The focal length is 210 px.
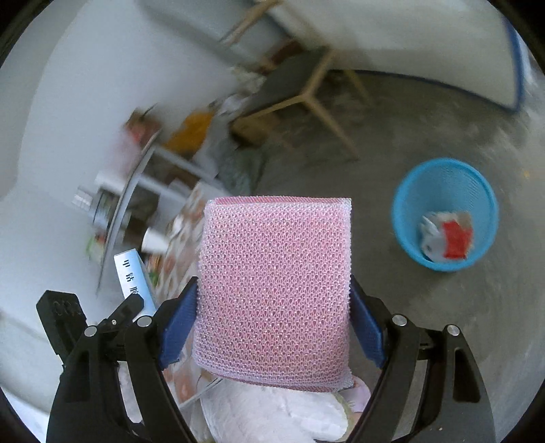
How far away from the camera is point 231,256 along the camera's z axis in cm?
10.1

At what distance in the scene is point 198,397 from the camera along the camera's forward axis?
0.808 ft

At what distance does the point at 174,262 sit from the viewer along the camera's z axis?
54.3 centimetres

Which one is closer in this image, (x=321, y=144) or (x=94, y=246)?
(x=321, y=144)

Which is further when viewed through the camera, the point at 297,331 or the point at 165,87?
the point at 165,87

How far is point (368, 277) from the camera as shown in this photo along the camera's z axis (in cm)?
60.4

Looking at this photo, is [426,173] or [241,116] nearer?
[426,173]

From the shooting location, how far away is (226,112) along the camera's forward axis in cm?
133.8

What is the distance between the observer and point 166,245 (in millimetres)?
654

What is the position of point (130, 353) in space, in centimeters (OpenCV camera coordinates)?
(-4.8, 4.4, 5.0)

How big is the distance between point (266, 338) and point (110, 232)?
130.1cm

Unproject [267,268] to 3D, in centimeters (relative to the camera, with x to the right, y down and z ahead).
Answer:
(-0.1, 2.0, 9.8)

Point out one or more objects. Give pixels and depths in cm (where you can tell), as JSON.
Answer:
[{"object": "pink mesh sponge", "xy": [276, 290]}, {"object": "blue carton", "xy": [131, 273]}, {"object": "shelf", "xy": [129, 191], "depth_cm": 92.6}, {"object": "blue plastic waste basket", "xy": [446, 191], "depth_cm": 39.2}, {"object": "wooden chair", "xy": [300, 85], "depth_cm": 57.4}]

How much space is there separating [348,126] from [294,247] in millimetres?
1043

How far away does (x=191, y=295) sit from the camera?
0.305ft

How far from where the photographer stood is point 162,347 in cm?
6.1

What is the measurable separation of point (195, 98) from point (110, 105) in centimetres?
93.4

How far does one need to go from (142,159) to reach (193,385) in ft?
3.927
